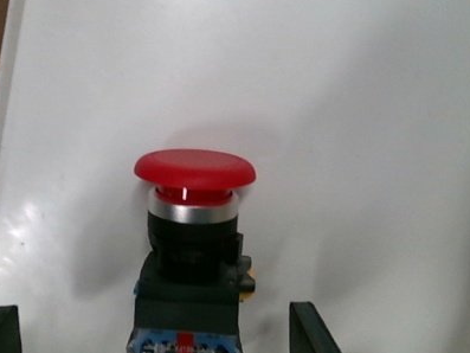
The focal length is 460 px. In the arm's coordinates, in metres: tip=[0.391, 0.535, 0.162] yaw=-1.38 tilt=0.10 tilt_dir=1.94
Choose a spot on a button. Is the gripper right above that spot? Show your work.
Button: at (192, 250)
Spot straight below the gripper: (161, 291)
Gap right in the picture ≈ 0.012 m
Gap up in the picture ≈ 0.013 m
Picture right, in the arm's axes = (cos(yaw), sin(yaw)) = (cos(-1.38), sin(-1.38)) = (0.190, -0.982)
Picture up, in the arm's axes = (-sin(yaw), cos(yaw)) = (0.982, 0.190)
Move = gap right × picture right + gap up × picture up = 0.012 × (0.190, -0.982) + 0.013 × (0.982, 0.190) = (0.015, -0.009) m
New position = tip + move = (0.391, 0.535) + (0.015, -0.009) = (0.406, 0.526) m
Length of the move = √(0.015² + (-0.009)²) = 0.017 m
Lined up (within 0.02 m)? 0.017 < 0.02, so yes
